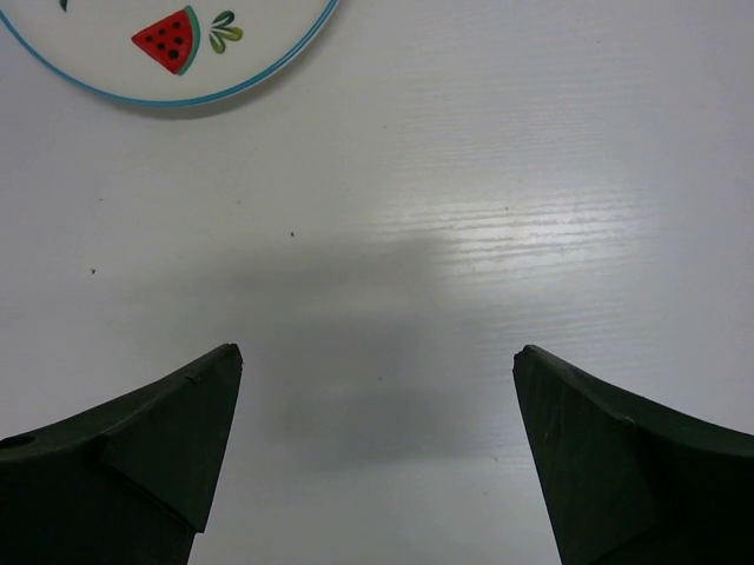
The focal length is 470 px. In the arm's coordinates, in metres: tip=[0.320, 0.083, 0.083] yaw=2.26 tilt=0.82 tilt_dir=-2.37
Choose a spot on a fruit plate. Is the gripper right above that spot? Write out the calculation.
Fruit plate: at (137, 52)
Going straight down, the gripper lands at: (395, 322)
Gap right in the image: about -0.136 m
Gap up in the image: about 0.145 m
Image right, in the arm's axes = (cos(yaw), sin(yaw)) = (cos(2.26), sin(2.26)) = (-0.636, 0.772)
Image up, in the arm's axes = (-sin(yaw), cos(yaw)) = (-0.772, -0.636)
Move = gap right * image right + gap up * image up = -0.136 * (-0.636, 0.772) + 0.145 * (-0.772, -0.636) = (-0.025, -0.197) m
Goal = tip + move = (0.320, 0.083) + (-0.025, -0.197) = (0.295, -0.114) m
Length of the move = sqrt((-0.025)^2 + (-0.197)^2) = 0.199 m
Lined up (within 0.02 m)? 0.199 >= 0.02, so no
